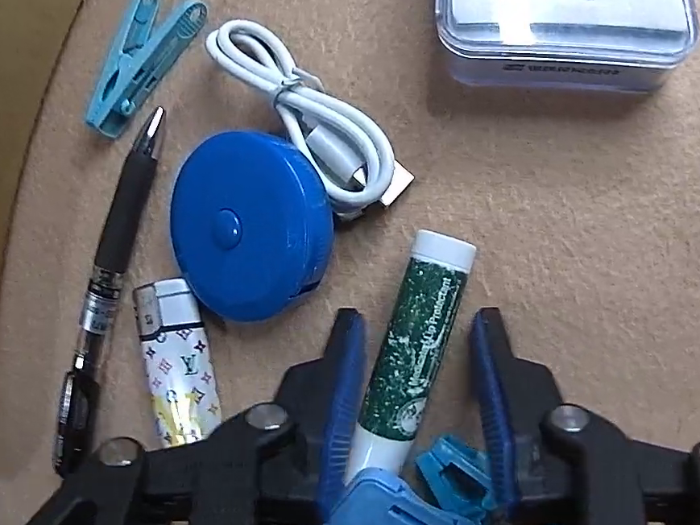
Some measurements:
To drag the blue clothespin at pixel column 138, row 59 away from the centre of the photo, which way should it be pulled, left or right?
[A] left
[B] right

[A]

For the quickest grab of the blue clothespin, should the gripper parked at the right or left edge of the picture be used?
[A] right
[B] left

[B]

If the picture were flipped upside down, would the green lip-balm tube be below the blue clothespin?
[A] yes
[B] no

[B]

